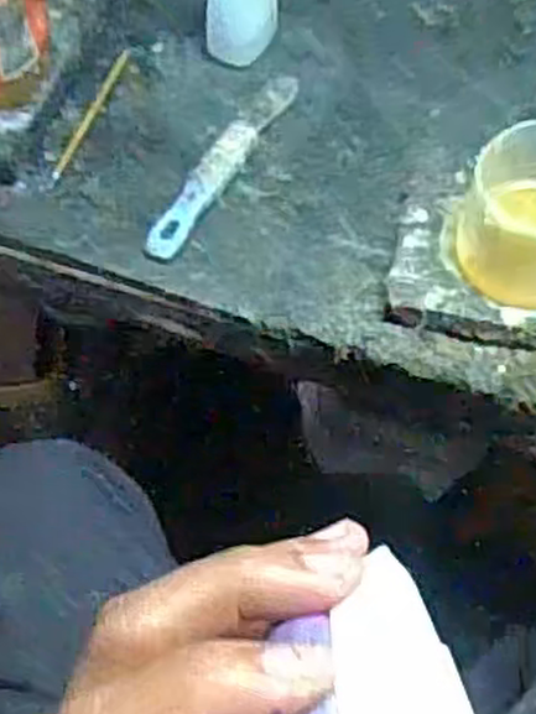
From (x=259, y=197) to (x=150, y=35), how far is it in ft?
0.437

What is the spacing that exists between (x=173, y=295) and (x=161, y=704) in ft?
1.109

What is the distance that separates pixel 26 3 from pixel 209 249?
5.98 inches

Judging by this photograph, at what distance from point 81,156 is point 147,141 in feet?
0.121

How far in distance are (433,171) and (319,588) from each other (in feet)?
1.170

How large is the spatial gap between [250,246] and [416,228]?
0.082m

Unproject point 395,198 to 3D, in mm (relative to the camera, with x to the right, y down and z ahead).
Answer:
(64, -79, 502)

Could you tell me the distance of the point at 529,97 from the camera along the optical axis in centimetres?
53.0

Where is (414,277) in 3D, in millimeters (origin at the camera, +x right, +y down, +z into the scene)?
(69, -36, 462)

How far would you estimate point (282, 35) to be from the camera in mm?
565

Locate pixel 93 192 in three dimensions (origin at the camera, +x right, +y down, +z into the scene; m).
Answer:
(-0.092, -0.085, 0.503)

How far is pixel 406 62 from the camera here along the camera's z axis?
0.546 metres

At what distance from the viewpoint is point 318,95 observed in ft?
1.765

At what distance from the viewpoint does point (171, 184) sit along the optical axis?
0.509 m

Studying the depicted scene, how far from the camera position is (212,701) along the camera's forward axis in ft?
0.497

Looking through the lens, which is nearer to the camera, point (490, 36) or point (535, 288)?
point (535, 288)

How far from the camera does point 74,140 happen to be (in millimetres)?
519

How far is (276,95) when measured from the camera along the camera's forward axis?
21.20 inches

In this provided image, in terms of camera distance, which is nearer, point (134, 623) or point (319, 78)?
point (134, 623)

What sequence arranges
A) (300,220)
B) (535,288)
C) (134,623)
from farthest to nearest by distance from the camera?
(300,220)
(535,288)
(134,623)

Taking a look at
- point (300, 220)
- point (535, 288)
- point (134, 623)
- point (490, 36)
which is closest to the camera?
point (134, 623)

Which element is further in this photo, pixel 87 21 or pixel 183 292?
pixel 87 21

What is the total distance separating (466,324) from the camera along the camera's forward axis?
1.489 feet
